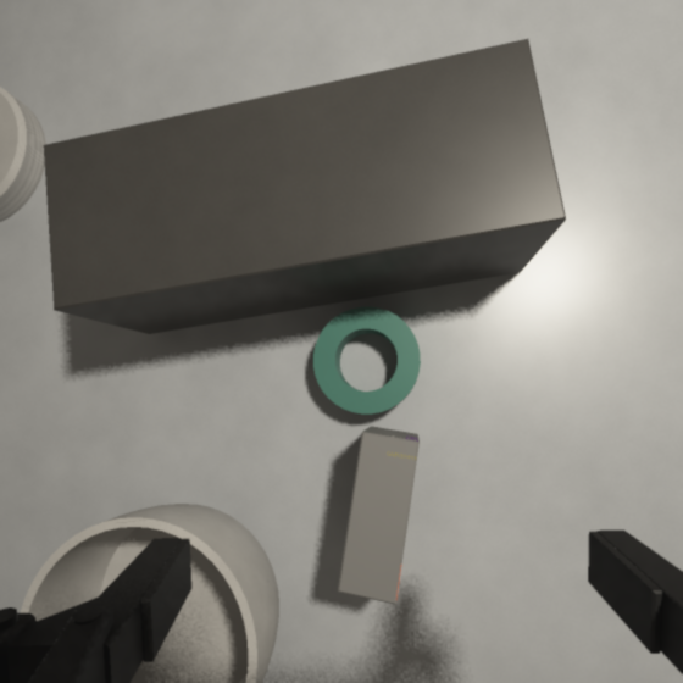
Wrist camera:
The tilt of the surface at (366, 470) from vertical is 90 deg.
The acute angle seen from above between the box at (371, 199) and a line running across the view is 8 deg.
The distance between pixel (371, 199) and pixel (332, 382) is 9.7 centimeters.
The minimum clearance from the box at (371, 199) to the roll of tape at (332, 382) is 0.8 centimeters.
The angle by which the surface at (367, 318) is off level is 0 deg.
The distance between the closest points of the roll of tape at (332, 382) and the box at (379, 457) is 0.7 centimeters.
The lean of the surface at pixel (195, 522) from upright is 1 deg.
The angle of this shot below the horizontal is 80 deg.
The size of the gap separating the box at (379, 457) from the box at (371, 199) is 6.9 centimeters.
